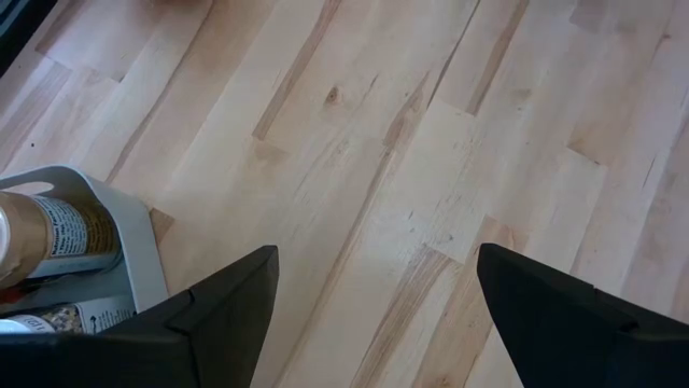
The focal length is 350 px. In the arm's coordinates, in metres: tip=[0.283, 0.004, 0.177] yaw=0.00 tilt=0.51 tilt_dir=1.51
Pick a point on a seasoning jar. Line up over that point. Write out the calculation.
Seasoning jar: pixel (58, 233)
Spot straight below the gripper: (352, 256)
Gap right in the image ≈ -0.188 m
Gap up in the image ≈ 0.015 m
Image right, in the arm's axes = (cos(yaw), sin(yaw)) = (cos(0.00), sin(0.00)) = (1.000, 0.000)
Image up, in the arm's axes = (-sin(yaw), cos(yaw)) = (0.000, 1.000)
Move = gap right × image right + gap up × image up = -0.188 × (1.000, 0.000) + 0.015 × (0.000, 1.000) = (-0.188, 0.015) m
Goal = tip + move = (0.283, 0.004) + (-0.188, 0.015) = (0.095, 0.019) m
Length of the move = √((-0.188)² + 0.015²) = 0.189 m
Lined up already (within 0.02 m)? 0.189 ≥ 0.02, so no
